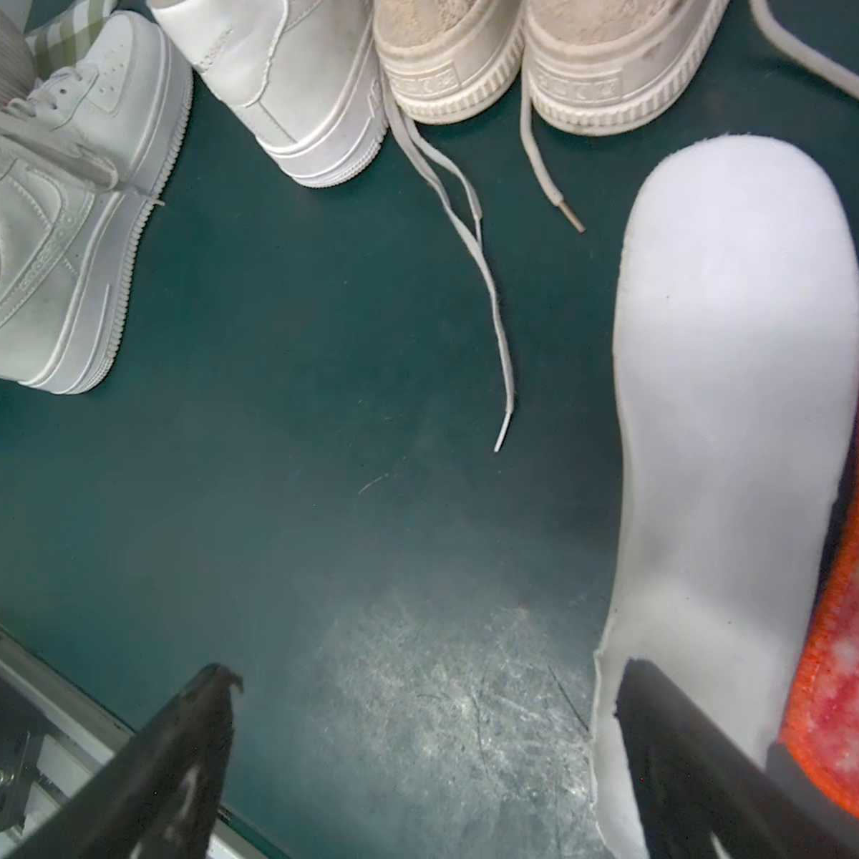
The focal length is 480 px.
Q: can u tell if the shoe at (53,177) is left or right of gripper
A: Left!
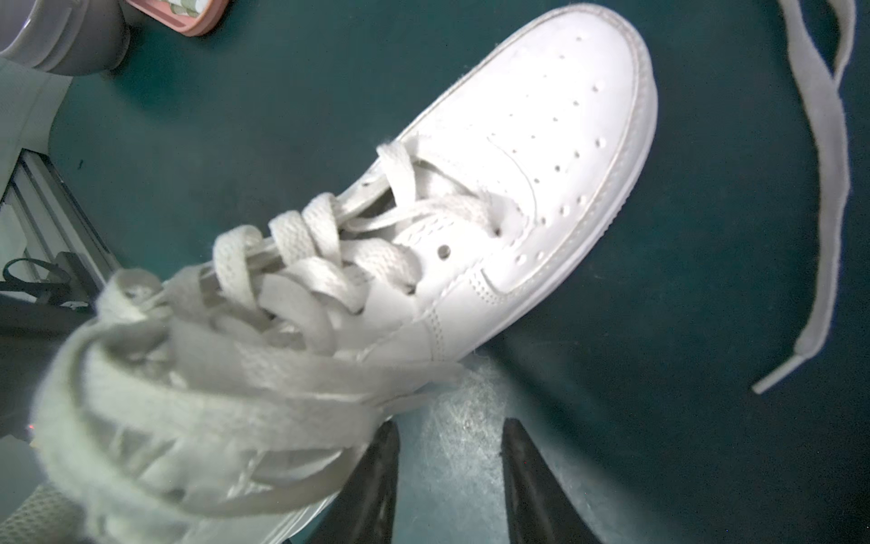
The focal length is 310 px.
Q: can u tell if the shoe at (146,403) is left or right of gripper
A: Left!
